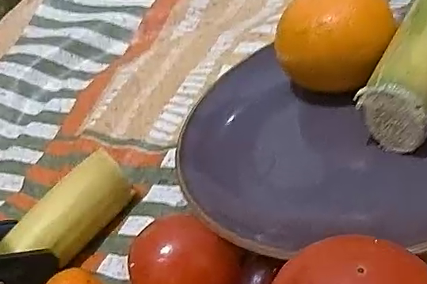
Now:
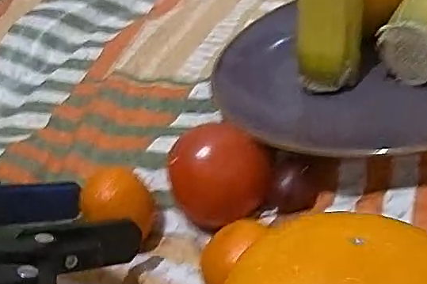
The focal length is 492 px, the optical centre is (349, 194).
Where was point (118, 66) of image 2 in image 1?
[90, 123]
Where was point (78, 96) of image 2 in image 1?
[51, 156]
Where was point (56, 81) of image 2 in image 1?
[30, 137]
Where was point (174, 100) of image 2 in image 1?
[146, 168]
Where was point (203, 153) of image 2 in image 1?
[165, 252]
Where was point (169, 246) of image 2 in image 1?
out of view
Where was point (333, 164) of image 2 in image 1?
hidden
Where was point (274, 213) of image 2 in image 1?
out of view
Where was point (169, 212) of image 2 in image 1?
out of view
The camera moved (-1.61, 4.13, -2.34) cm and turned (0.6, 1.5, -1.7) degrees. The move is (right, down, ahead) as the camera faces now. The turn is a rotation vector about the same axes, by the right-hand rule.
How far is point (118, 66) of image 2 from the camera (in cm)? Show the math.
Same point in image 1: (90, 123)
Lens distortion: too large to triangulate
Estimated depth ~ 31.6 cm
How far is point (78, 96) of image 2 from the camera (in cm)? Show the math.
Same point in image 1: (51, 156)
Lens distortion: too large to triangulate
Estimated depth ~ 31.1 cm
